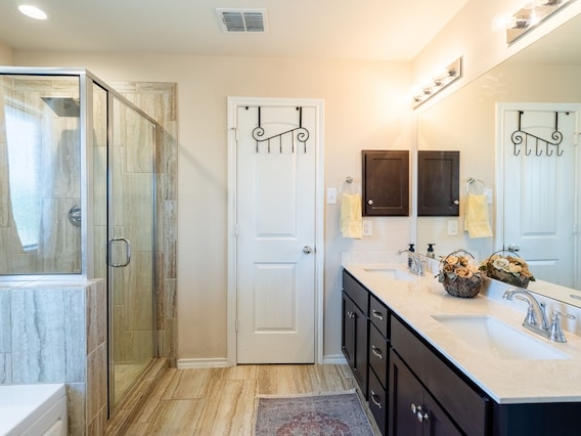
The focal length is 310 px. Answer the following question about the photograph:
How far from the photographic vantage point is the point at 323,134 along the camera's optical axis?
2.58 metres

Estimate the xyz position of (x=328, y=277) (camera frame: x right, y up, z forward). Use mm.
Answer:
(324, -508, 2630)

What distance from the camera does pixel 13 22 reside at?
82.9 inches

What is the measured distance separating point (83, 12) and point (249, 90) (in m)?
1.18

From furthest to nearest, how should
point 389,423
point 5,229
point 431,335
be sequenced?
point 5,229 → point 389,423 → point 431,335

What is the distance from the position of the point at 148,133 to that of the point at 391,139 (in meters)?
1.99

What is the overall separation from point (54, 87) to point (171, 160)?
0.88 metres

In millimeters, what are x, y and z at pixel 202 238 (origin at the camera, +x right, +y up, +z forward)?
(-736, -174, 2569)

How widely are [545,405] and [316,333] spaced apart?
191 cm

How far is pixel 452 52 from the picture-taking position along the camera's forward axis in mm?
2055

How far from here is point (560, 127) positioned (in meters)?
1.34

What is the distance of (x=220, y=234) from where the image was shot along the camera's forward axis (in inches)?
101

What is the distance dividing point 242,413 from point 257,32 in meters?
2.60

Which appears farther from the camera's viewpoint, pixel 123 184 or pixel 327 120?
pixel 327 120

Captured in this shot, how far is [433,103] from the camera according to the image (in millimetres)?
2317

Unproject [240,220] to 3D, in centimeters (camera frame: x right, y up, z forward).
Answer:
(-41, -2, 257)

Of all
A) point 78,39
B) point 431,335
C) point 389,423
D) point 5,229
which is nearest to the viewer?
point 431,335

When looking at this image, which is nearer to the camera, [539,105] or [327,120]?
[539,105]

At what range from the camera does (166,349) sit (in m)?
2.56

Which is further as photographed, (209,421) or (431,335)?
(209,421)

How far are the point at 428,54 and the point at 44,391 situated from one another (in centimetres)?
316

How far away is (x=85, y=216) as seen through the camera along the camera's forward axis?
5.43ft

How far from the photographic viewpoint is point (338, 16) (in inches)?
79.3
